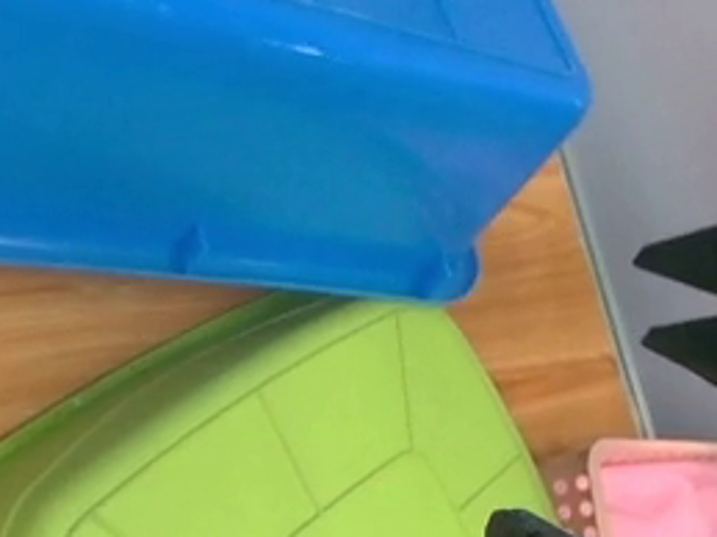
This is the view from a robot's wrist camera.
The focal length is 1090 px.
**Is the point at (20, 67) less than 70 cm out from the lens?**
yes

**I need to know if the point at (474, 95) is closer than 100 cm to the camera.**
yes

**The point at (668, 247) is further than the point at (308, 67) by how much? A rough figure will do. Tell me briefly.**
Around 15 cm, I think.

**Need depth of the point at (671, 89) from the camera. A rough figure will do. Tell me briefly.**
Estimated at 89 cm.

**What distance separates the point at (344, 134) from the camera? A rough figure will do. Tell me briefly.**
Roughly 45 cm.

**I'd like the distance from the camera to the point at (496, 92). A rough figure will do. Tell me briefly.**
Around 47 cm.

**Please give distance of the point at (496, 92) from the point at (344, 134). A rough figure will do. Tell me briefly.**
Looks like 7 cm.

